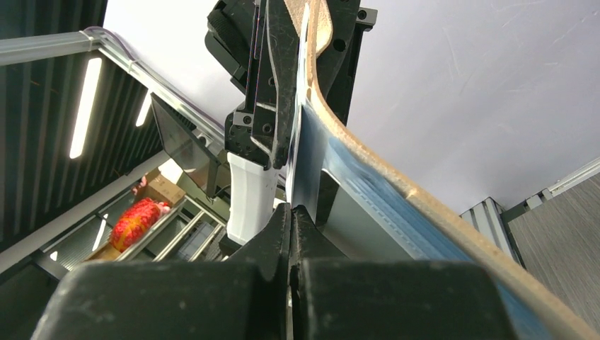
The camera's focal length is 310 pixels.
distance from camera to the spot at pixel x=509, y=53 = 0.504 m
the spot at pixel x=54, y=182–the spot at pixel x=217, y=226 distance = 1.891 m
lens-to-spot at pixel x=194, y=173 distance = 0.807 m
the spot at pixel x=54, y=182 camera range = 3.097 m
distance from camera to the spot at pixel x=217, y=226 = 4.215 m
